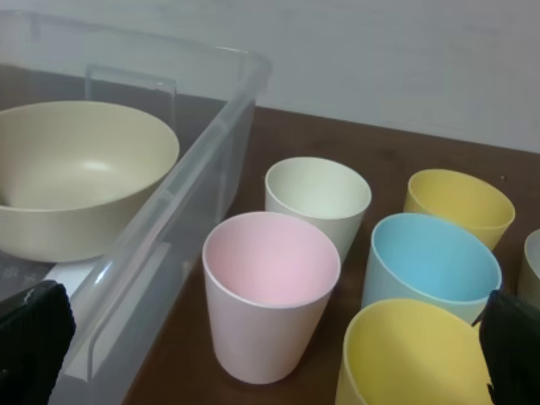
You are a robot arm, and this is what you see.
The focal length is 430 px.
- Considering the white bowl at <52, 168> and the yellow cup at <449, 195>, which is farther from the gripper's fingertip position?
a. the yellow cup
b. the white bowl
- b
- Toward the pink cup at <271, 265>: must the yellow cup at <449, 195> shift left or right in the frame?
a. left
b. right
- a
